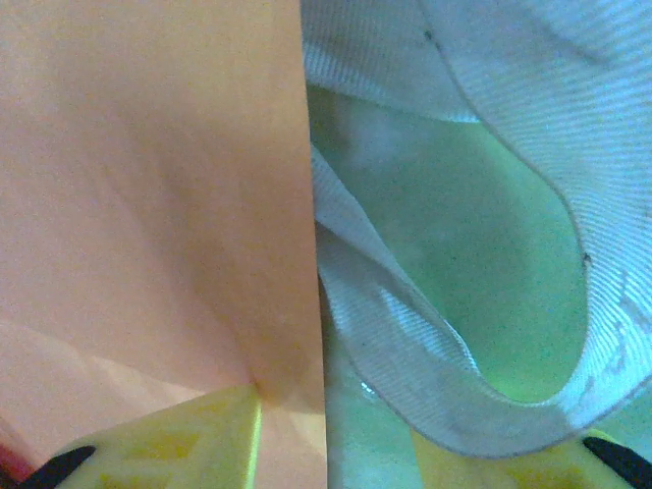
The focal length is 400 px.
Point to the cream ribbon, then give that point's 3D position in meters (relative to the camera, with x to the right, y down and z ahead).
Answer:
(408,336), at (0.015, 0.018, 0.077)

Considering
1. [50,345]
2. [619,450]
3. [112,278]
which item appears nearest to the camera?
[619,450]

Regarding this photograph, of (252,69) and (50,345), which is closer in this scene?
(252,69)

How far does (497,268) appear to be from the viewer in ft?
0.228

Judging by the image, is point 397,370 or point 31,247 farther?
point 31,247

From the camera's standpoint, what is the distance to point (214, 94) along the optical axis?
0.246 feet

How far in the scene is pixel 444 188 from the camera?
67 mm

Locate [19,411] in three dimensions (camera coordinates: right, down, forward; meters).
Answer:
(-0.129, 0.069, 0.164)

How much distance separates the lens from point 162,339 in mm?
111

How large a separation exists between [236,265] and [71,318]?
0.071 metres

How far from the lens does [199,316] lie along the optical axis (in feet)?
0.327

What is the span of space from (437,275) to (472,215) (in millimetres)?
13

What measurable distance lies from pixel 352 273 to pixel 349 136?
26mm

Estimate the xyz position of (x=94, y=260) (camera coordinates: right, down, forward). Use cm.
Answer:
(-6.4, 0.4, 10.7)

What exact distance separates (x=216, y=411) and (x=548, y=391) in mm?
64

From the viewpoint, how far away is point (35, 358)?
5.55 inches

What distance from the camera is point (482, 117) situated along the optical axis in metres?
0.062

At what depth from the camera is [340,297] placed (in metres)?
0.080
